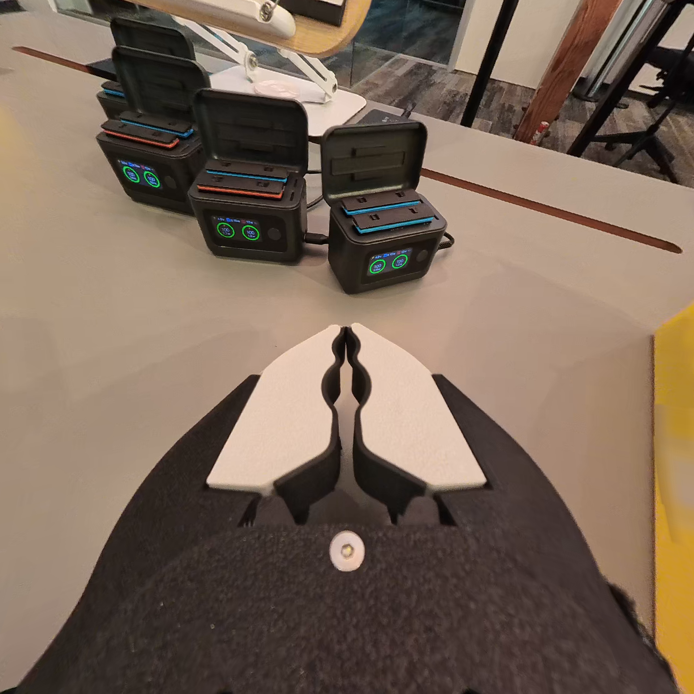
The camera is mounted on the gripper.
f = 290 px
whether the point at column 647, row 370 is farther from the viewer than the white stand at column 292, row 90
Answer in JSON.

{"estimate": false}

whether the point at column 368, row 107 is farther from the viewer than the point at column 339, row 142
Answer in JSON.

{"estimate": true}

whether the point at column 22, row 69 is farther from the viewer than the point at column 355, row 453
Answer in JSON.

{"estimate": true}

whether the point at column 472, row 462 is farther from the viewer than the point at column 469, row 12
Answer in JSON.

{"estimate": false}

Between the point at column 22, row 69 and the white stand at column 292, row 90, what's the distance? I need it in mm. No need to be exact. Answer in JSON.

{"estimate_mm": 360}

